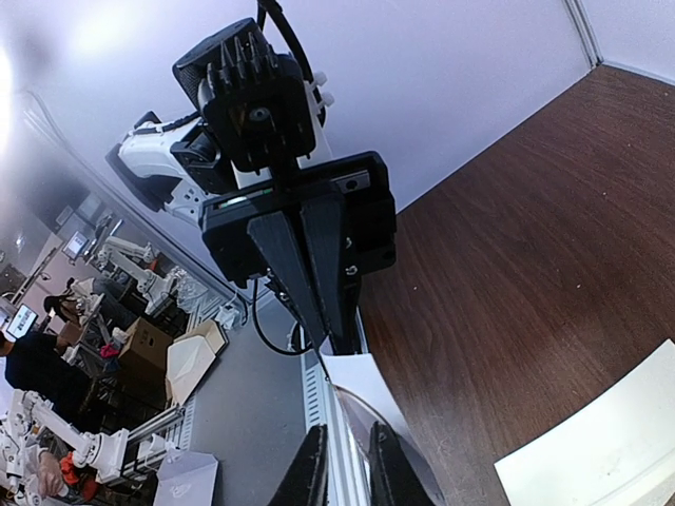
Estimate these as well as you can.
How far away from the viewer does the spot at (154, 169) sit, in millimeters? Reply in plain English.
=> Along the camera's viewing axis, the spot at (154, 169) is 378 mm out.
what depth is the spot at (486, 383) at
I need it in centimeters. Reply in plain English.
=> The spot at (486, 383) appears at a camera distance of 36 cm.
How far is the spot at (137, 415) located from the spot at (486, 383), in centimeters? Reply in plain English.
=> The spot at (486, 383) lies at a distance from the spot at (137, 415) of about 314 cm.
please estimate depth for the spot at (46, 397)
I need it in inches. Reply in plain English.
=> The spot at (46, 397) appears at a camera distance of 66 in.
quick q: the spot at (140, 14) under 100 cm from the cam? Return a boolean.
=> True
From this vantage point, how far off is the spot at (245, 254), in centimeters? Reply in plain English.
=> The camera sees the spot at (245, 254) at a depth of 18 cm.
